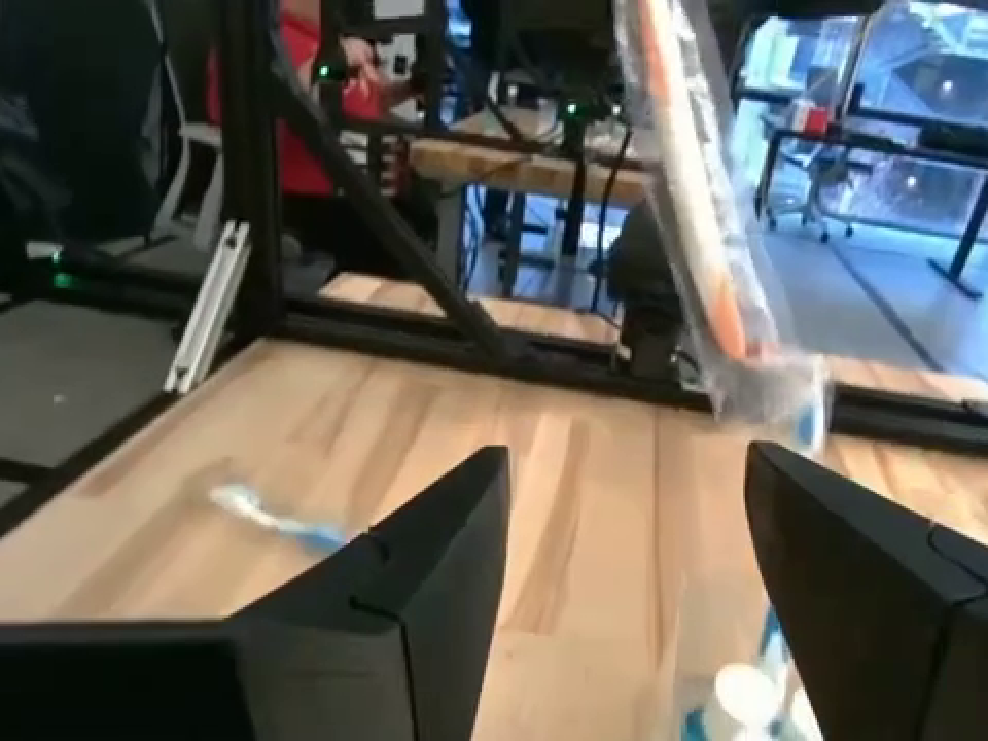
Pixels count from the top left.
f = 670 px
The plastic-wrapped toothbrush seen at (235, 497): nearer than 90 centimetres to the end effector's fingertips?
yes
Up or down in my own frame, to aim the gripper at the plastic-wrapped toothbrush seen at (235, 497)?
down
